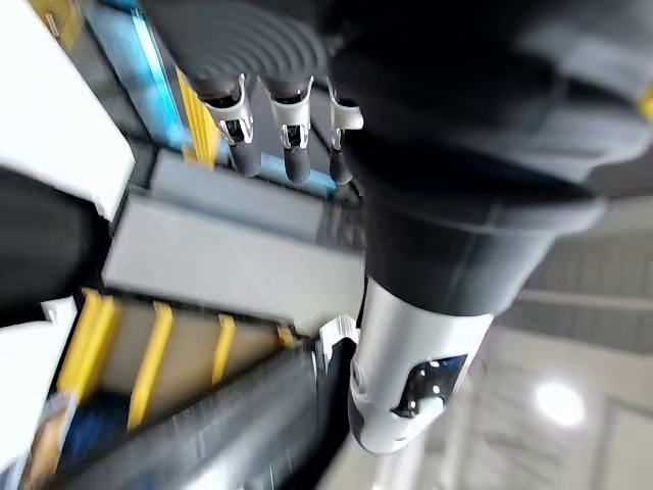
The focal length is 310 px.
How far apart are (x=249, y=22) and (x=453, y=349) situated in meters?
0.086

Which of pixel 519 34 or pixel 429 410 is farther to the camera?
pixel 429 410

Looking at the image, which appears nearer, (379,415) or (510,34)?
(510,34)

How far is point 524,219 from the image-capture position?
0.052 metres

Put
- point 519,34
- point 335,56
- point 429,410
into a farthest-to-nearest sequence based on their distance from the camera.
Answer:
point 429,410 → point 335,56 → point 519,34

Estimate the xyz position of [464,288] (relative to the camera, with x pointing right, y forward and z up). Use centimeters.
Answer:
(2.6, 6.2, -0.7)

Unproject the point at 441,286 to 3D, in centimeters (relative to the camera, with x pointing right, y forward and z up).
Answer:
(2.2, 6.3, -0.7)

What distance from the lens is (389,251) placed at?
65 mm

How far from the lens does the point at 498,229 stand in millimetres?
54

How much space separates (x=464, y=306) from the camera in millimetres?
65

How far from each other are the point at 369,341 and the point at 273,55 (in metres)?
0.075

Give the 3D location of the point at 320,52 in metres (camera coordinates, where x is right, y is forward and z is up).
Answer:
(-0.003, 0.065, 0.042)

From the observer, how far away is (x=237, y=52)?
72mm

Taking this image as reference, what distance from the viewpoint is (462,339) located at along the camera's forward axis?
2.87 inches

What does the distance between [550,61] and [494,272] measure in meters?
0.035

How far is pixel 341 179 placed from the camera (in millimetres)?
167

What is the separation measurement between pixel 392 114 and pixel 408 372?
64 millimetres

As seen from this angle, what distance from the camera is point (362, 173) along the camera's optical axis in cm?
6.3

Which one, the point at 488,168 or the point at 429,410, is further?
the point at 429,410

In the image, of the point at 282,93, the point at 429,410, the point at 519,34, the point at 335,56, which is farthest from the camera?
the point at 282,93

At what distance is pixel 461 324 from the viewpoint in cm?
6.8
